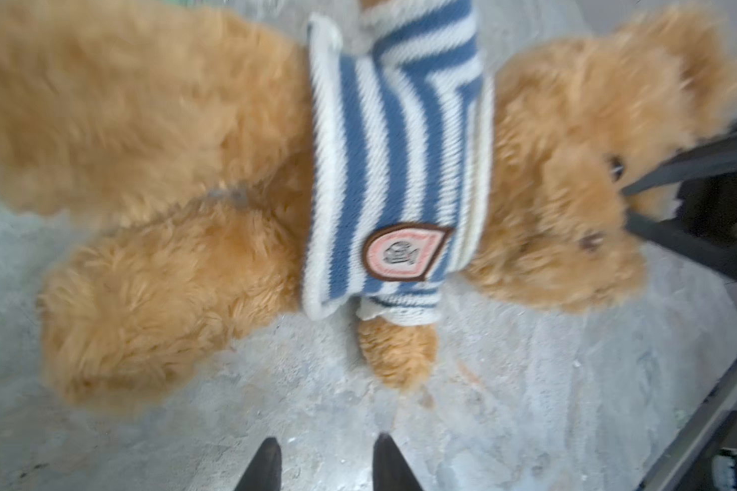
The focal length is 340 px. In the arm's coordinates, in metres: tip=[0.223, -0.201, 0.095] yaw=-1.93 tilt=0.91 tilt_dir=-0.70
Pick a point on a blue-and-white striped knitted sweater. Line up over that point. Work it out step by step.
Blue-and-white striped knitted sweater: pixel (404, 100)
Going straight down, the gripper lands at: (250, 431)
Gap right in the picture ≈ 0.027 m
Gap up in the picture ≈ 0.116 m
Picture right, in the arm's axes = (cos(yaw), sin(yaw)) = (cos(-1.93), sin(-1.93)) = (-0.352, -0.936)
Picture up, in the arm's axes = (-sin(yaw), cos(yaw)) = (0.936, -0.352)
Move = gap right × picture right + gap up × picture up = 0.027 × (-0.352, -0.936) + 0.116 × (0.936, -0.352) = (0.099, -0.066) m
New position = tip + move = (0.223, -0.201) + (0.099, -0.066) = (0.322, -0.267) m
Distance to move = √(0.099² + (-0.066)²) = 0.119 m
Lined up before the move (within 0.02 m)? 0.119 ≥ 0.02, so no
